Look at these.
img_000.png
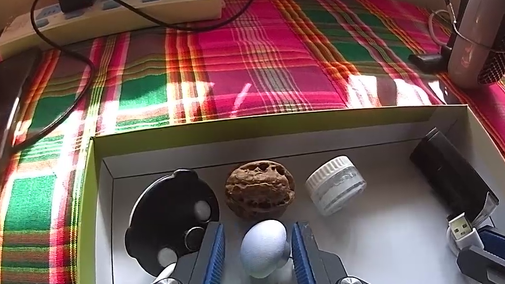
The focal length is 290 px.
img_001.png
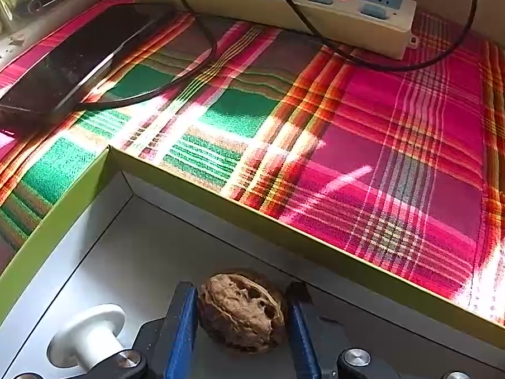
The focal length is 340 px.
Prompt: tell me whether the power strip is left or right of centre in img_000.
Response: left

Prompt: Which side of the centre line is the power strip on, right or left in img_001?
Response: right

